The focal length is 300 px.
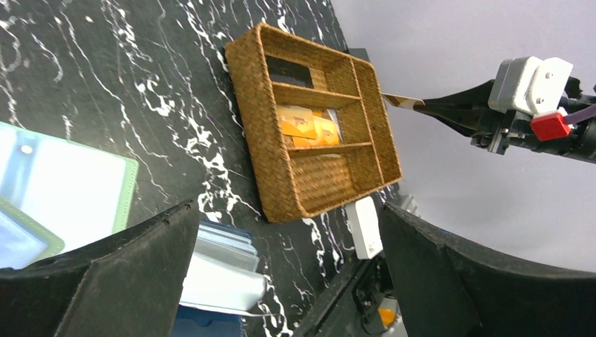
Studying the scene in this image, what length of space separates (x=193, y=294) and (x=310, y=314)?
8.16 inches

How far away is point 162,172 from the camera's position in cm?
30.7

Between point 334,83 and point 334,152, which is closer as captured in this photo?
point 334,152

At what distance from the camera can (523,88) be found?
0.23m

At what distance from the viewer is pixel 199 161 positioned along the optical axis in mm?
343

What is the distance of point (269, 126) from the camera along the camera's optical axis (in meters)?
0.37

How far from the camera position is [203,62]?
1.237 feet

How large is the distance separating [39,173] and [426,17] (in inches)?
27.92

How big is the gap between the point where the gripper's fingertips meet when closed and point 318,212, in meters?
0.24

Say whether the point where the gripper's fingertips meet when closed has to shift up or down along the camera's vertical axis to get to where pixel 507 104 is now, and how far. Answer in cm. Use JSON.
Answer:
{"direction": "up", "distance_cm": 7.1}

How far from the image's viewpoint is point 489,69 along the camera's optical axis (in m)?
0.61

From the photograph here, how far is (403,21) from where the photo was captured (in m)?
0.66

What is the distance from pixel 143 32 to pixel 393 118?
595 millimetres

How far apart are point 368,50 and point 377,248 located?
1.532 feet

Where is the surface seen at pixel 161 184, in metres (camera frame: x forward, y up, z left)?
(0.302, -0.013, 0.131)

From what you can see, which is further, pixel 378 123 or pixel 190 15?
pixel 378 123

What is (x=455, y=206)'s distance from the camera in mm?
746

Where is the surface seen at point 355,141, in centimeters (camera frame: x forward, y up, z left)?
(57.3, 5.7, -12.0)

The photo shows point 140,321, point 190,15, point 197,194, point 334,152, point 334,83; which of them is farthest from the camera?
point 334,83

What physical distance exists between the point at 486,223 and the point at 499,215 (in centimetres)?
3.5

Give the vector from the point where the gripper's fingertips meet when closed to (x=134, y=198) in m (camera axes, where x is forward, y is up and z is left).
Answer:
(0.131, -0.007, 0.144)

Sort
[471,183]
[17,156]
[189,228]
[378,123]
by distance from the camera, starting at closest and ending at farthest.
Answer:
[189,228] → [17,156] → [378,123] → [471,183]

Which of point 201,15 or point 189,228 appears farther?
point 201,15

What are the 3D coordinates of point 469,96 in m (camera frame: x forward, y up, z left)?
(0.328, 0.082, -0.192)

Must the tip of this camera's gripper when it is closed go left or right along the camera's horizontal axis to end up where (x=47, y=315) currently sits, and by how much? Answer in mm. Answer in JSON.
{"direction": "left", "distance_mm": 45}

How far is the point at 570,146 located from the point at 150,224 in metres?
0.37

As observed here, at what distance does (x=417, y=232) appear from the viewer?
0.341 ft
